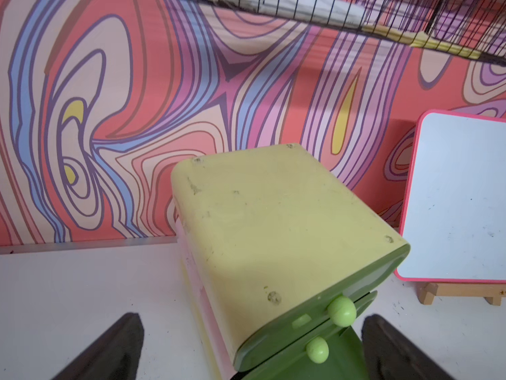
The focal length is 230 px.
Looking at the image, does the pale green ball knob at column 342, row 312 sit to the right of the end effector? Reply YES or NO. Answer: YES.
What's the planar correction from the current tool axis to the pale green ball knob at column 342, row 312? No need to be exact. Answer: 7 centimetres right / 8 centimetres down.
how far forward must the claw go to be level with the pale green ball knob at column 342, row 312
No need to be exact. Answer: Approximately 7 centimetres.
